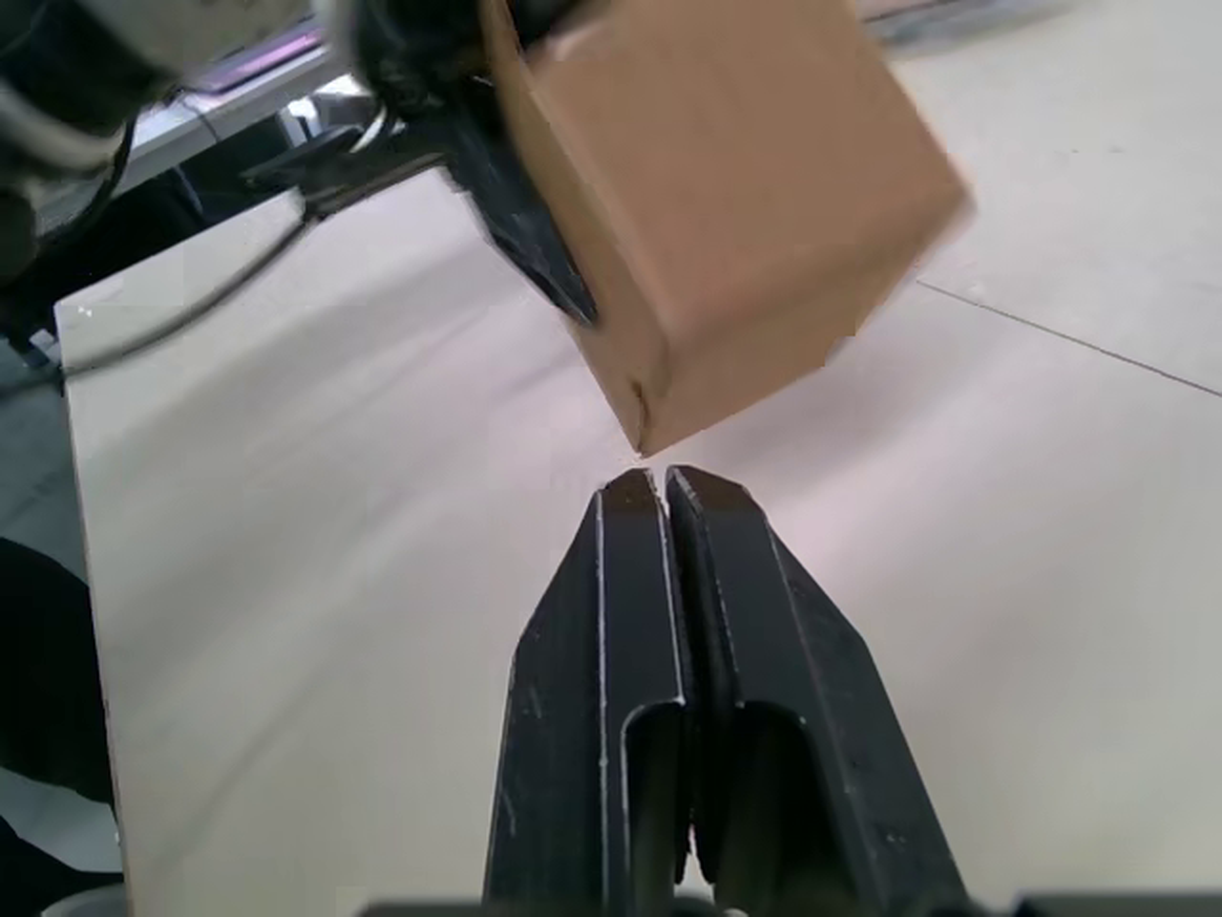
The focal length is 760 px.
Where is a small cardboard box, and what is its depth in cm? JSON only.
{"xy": [745, 182], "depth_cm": 12.4}
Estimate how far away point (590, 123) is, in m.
0.130
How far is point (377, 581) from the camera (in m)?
0.290
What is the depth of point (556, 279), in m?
0.161
